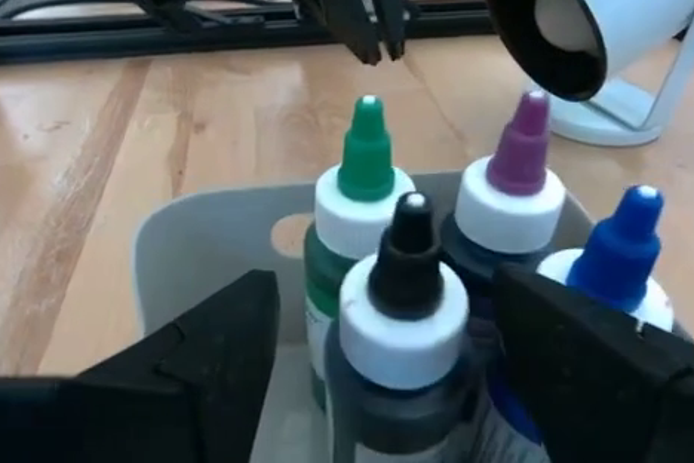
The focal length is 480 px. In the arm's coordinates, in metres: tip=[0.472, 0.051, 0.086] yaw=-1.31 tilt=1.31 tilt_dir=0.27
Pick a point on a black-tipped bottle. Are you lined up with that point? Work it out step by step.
Black-tipped bottle: at (407, 322)
Going straight down, the gripper lands at: (388, 279)
Gap right in the picture ~ 0.002 m
Gap up in the picture ~ -0.016 m
Picture right, in the arm's axes = (cos(yaw), sin(yaw)) = (cos(-1.31), sin(-1.31)) = (0.258, -0.966)
Picture up, in the arm's axes = (-sin(yaw), cos(yaw)) = (0.966, 0.258)
Move = gap right * picture right + gap up * picture up = 0.002 * (0.258, -0.966) + (-0.016) * (0.966, 0.258) = (-0.015, -0.006) m
Target = tip + move = (0.472, 0.051) + (-0.015, -0.006) = (0.457, 0.045) m
Length of the move = sqrt((-0.015)**2 + (-0.006)**2) = 0.016 m
Lined up (within 0.02 m)? 0.016 < 0.02, so yes
